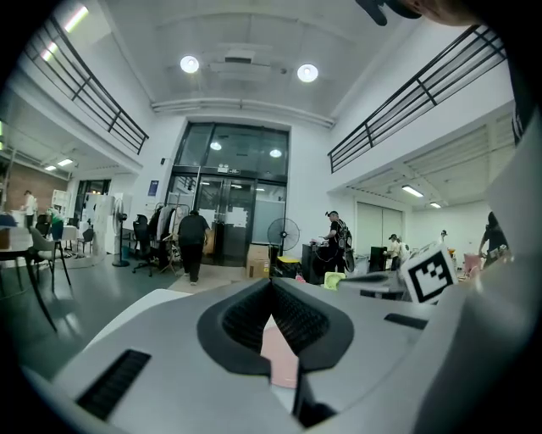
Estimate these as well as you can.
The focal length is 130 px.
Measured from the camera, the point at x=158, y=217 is 276 cm away.
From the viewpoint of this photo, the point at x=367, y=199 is 422 cm away.
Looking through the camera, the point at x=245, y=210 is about 372 cm away.
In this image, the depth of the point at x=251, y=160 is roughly 399 cm.
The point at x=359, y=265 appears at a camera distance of 319 cm.
